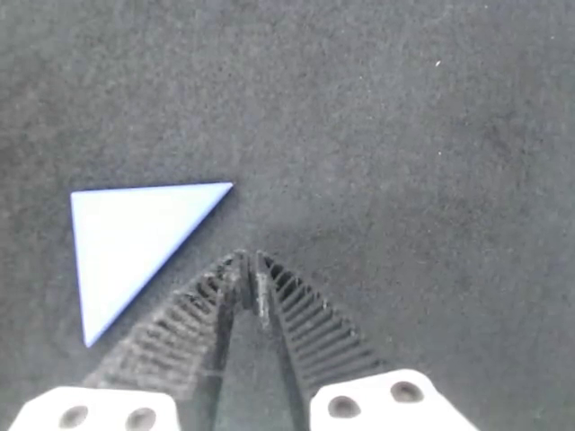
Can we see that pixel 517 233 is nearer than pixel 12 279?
No

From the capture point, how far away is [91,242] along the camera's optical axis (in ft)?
0.421

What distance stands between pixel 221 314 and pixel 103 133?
0.075m

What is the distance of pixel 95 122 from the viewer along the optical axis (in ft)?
0.433

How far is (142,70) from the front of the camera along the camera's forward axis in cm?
13.3

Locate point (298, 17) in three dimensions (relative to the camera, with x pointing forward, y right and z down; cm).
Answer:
(14.0, 0.1, -6.8)

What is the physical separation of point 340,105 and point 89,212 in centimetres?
9.1

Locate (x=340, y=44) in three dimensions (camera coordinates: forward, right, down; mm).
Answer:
(142, 15, -60)

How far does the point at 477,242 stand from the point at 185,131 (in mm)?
114

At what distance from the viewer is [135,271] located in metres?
0.130

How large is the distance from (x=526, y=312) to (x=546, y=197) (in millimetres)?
46

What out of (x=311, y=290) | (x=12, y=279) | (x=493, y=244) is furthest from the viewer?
(x=493, y=244)

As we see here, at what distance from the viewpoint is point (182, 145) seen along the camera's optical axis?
0.136 metres

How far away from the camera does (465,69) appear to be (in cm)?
15.0

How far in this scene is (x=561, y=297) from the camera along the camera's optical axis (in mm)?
161

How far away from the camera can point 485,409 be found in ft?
0.520

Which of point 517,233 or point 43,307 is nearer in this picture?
point 43,307

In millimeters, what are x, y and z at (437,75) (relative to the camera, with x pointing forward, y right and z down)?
(148, 51, -51)

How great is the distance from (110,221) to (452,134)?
12.3 centimetres

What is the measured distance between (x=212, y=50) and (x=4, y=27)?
0.065 meters

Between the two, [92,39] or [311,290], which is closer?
[311,290]

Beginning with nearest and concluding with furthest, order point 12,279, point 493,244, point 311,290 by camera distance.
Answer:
point 311,290 < point 12,279 < point 493,244

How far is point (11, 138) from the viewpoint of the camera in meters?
0.129
